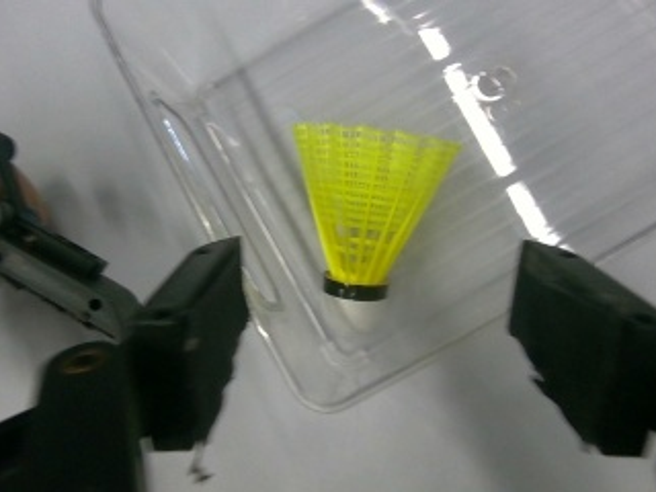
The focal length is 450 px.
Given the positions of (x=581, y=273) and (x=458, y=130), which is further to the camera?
(x=458, y=130)

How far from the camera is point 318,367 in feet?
0.657

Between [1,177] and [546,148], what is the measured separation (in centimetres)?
20.4

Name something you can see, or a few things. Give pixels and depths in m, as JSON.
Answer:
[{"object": "yellow shuttlecock", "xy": [372, 216], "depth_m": 0.163}]

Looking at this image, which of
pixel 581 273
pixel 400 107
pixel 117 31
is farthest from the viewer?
pixel 117 31

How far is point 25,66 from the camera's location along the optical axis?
23.9cm

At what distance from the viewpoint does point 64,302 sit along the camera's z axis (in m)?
0.119

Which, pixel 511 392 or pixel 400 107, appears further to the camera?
pixel 400 107

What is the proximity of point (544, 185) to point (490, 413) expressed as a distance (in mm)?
102

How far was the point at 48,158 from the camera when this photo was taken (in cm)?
23.0

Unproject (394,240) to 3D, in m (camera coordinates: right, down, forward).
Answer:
(0.025, -0.002, 0.166)

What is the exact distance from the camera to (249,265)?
210 millimetres

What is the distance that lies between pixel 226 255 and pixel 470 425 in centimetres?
14.6

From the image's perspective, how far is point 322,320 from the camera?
0.663 feet

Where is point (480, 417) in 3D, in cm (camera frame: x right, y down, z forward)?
(6.5, 7.3, 18.9)

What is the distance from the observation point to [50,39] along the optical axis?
0.783ft

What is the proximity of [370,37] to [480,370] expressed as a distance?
0.163m

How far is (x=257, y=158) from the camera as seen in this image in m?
0.215
